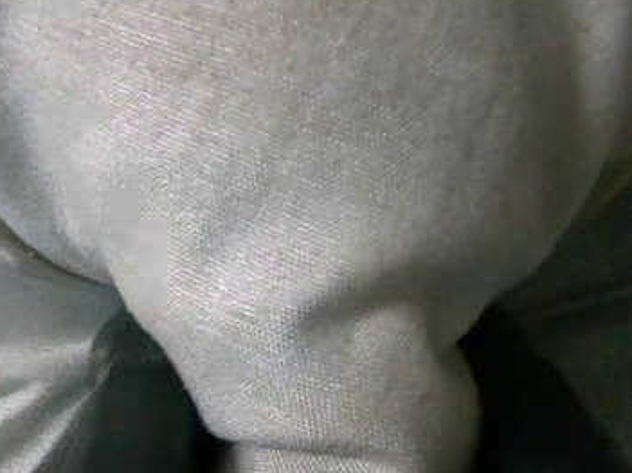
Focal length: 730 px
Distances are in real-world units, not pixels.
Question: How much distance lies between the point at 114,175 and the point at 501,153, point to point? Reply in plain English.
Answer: Best guess: 30 mm.

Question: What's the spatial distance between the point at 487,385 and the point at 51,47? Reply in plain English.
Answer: 49 mm or so.

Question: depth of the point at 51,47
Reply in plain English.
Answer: 57 mm or so.

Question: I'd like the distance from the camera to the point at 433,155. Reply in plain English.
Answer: Close to 55 mm.

